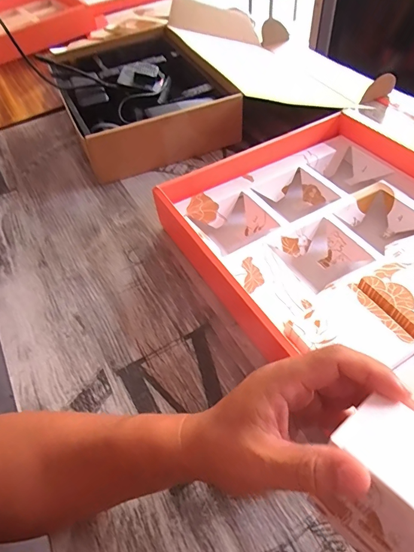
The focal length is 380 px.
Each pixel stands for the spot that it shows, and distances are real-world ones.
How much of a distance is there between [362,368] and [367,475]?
2.29 inches

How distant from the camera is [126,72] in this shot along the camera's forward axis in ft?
2.35

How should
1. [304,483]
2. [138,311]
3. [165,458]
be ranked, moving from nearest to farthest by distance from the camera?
[304,483]
[165,458]
[138,311]

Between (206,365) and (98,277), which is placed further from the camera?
(98,277)

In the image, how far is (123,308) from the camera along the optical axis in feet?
1.51

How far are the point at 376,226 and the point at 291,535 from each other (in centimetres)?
37.4

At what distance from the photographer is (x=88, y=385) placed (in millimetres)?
402

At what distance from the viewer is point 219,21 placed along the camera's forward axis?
0.90 m

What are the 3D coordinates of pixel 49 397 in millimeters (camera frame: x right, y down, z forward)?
(-164, 126, 397)

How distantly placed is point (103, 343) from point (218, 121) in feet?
1.33

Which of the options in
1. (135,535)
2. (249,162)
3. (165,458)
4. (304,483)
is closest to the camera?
(304,483)

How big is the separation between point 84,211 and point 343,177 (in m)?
0.40

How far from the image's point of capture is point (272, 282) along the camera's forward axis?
42.2cm

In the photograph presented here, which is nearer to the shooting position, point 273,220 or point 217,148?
point 273,220

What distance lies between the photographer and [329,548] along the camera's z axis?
11.87 inches

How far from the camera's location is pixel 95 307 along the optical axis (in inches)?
18.37

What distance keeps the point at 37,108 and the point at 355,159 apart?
2.322 ft

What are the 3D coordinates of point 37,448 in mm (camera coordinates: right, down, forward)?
(-127, 128, 286)

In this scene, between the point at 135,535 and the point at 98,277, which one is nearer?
the point at 135,535

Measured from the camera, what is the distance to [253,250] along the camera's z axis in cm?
45.0

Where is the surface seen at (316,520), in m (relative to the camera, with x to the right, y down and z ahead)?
(0.090, 0.200, 0.314)

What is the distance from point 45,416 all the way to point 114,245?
27.3 centimetres

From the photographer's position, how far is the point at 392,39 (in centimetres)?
204.1
